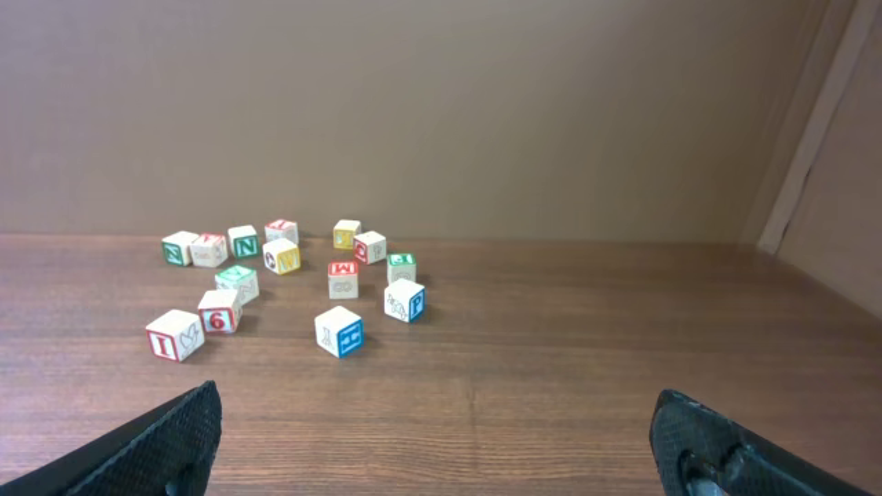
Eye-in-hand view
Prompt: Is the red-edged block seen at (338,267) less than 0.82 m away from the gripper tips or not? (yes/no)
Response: Yes.

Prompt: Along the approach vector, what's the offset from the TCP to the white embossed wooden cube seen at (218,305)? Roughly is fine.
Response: 0.28 m from the fingertips.

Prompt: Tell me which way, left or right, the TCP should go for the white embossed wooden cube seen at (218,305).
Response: Confirmed: left.

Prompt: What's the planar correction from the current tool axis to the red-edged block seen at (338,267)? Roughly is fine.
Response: Aligning the claw with the red-edged block seen at (338,267) in the end effector's frame takes 0.11 m left and 0.15 m down.

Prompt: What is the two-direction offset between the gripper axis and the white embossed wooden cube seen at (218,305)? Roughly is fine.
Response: The gripper should go 0.21 m left and 0.15 m down.

